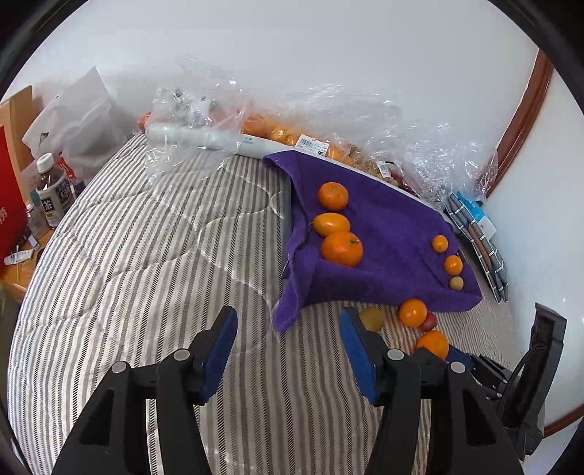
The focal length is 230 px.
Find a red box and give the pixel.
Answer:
[10,198]

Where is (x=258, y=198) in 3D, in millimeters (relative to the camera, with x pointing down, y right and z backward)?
(-68, -37, -271)

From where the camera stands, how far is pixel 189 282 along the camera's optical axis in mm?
173

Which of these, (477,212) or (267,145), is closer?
(267,145)

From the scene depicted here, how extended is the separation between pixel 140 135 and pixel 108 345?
0.345 meters

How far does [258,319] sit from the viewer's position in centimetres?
17.5

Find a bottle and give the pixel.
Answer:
[51, 190]

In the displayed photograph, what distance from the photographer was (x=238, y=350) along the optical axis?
153 millimetres

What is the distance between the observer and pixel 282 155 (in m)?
0.286

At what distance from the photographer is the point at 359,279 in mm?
192

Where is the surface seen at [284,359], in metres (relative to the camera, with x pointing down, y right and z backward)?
(0.082, -0.003, -0.159)

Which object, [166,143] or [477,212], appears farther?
[477,212]

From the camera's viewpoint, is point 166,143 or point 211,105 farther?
point 211,105

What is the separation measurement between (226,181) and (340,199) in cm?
14.9

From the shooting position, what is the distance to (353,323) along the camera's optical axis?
9.4 centimetres

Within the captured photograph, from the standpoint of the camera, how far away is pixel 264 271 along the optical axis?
0.206 meters

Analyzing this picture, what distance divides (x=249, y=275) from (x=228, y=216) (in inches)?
3.04

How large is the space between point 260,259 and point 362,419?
0.173 m

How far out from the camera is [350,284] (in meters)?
0.195
